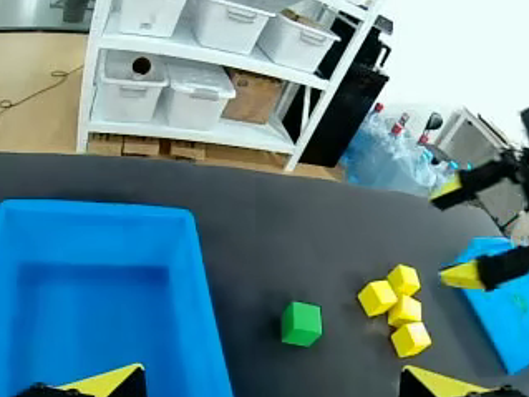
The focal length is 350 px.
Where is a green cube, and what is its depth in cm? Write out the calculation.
Pixel: (300, 323)
Endpoints: (301, 303), (301, 346)
Size in pixels = 346 - 303 = 43 px
True size ≈ 4.2 cm
Depth = focal length × true size / size in pixels = 350 × 4.2 / 43 = 34.2 cm
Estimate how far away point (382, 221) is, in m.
0.548
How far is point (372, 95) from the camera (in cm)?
177.0
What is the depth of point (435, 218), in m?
0.655
